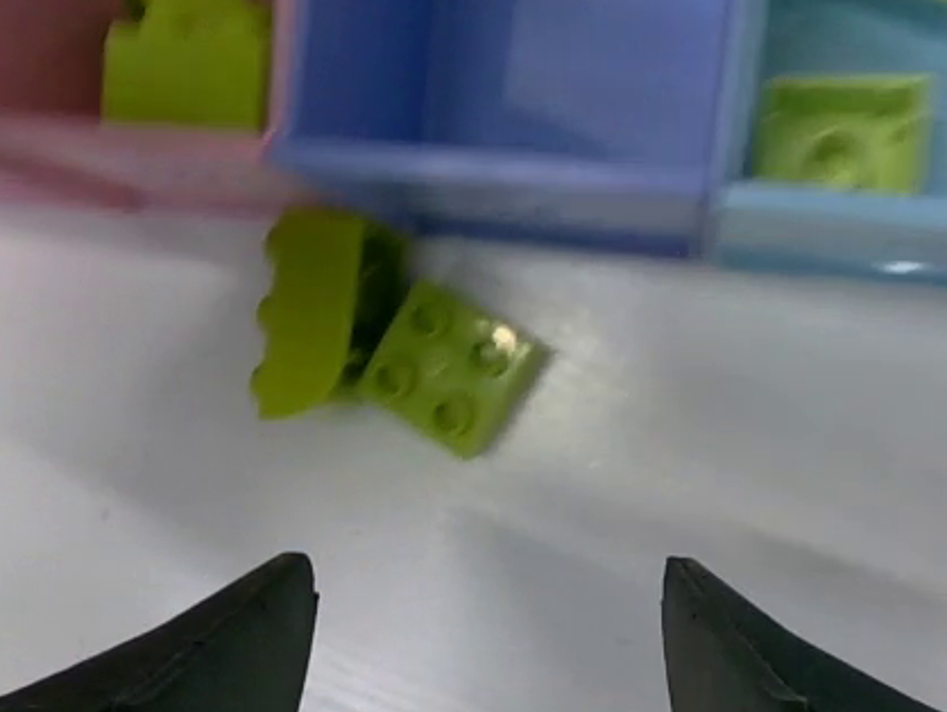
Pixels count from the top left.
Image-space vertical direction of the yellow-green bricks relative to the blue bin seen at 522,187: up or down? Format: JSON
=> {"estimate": "down"}
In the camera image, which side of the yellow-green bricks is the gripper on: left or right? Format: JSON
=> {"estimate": "right"}
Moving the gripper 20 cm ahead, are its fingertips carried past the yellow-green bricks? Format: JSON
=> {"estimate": true}
